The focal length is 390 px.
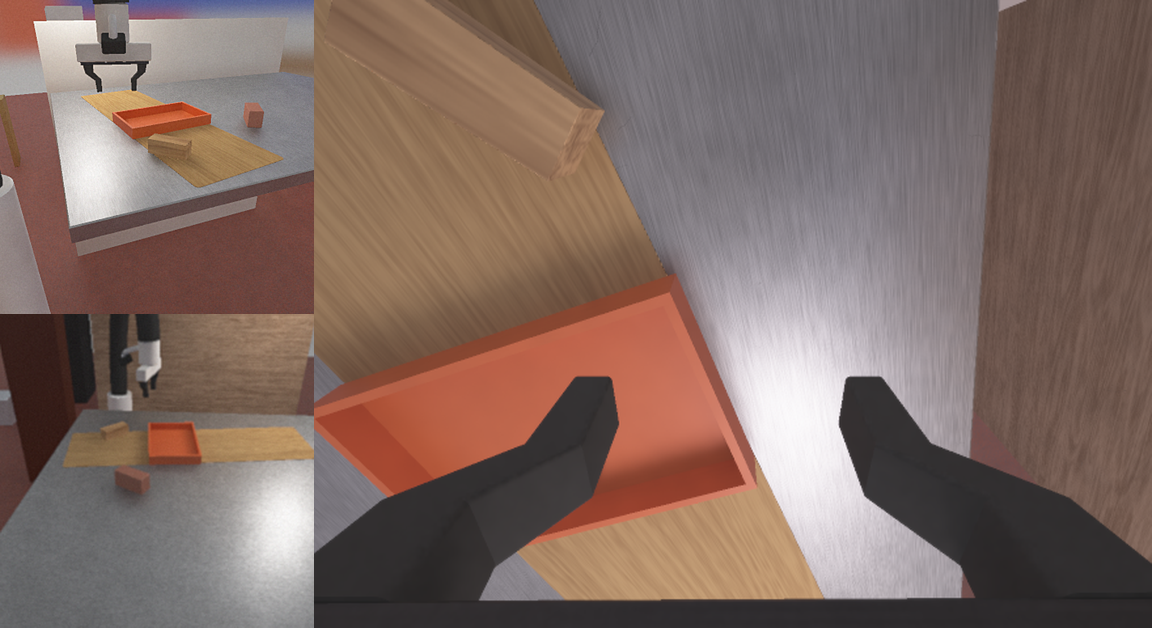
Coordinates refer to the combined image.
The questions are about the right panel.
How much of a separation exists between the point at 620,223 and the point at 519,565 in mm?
292

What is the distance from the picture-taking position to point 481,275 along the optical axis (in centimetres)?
19.8

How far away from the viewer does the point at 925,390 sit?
23.7 cm

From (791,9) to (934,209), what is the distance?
108mm

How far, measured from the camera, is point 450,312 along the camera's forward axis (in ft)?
0.678

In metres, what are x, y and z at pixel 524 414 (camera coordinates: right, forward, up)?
(-0.125, 0.234, -0.060)

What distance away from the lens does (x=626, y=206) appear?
18.4 cm

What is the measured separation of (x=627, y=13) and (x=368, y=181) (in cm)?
14.0

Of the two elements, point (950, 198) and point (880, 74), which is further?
point (950, 198)

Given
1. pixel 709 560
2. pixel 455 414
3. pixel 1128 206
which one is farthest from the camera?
pixel 1128 206

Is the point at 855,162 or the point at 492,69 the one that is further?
the point at 855,162

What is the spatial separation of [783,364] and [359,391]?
225 millimetres

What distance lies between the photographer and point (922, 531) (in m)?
0.075

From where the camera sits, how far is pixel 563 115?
140 millimetres

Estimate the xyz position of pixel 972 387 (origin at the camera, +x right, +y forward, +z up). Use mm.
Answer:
(146, 237, -45)

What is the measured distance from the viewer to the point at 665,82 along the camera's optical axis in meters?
0.163

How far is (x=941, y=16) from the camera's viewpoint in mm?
155
